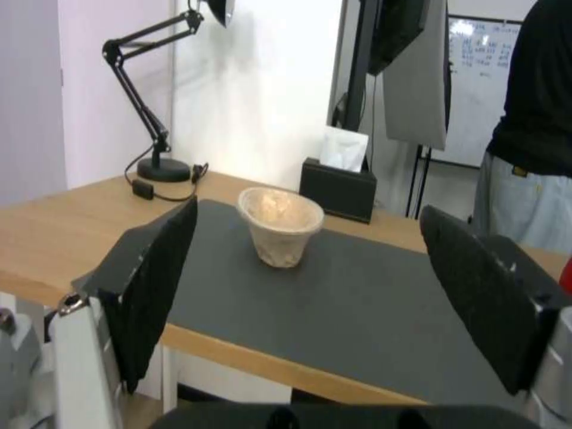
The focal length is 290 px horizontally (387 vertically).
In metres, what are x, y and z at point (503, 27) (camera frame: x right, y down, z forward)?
(1.784, -1.157, 2.342)

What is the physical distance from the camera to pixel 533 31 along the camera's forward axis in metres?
1.118

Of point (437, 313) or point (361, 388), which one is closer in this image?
point (361, 388)

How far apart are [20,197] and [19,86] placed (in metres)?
0.263

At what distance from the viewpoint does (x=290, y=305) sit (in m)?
0.407

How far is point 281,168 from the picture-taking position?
3.138ft

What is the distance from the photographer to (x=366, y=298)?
45.3 cm

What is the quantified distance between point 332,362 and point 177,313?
0.192 m

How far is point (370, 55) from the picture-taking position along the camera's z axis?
3.419 feet

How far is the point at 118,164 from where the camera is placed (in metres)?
1.036

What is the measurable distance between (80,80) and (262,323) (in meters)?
1.044

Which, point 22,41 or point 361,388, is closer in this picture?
point 361,388

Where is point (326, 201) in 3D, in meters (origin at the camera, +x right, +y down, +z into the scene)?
(0.110, -0.028, 0.781)

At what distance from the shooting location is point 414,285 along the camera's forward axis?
1.683ft

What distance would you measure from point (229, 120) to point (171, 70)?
0.225 metres

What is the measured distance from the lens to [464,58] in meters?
2.438

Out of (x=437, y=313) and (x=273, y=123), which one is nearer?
(x=437, y=313)
